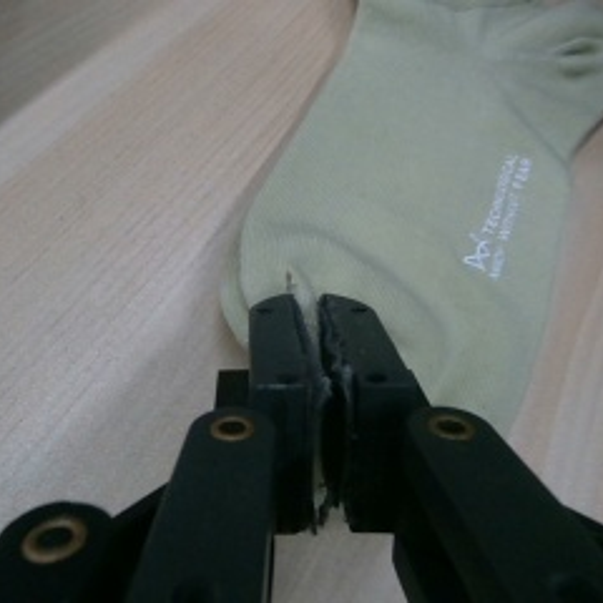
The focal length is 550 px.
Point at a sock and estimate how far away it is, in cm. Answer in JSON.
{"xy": [410, 207], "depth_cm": 14.1}
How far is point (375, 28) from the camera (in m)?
0.175
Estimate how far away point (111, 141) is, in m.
0.144
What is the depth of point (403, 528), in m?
0.073
